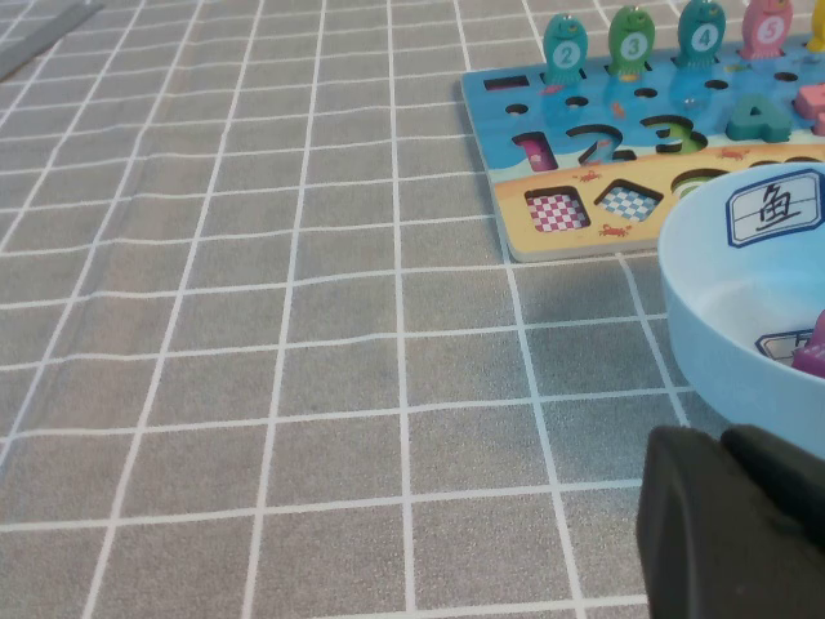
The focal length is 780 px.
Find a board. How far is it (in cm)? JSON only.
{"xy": [591, 160], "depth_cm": 38.6}
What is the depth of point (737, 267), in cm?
30.7
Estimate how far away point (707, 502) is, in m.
0.089
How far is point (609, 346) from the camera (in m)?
0.295
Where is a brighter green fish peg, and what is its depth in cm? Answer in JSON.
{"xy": [632, 35], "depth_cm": 43.5}
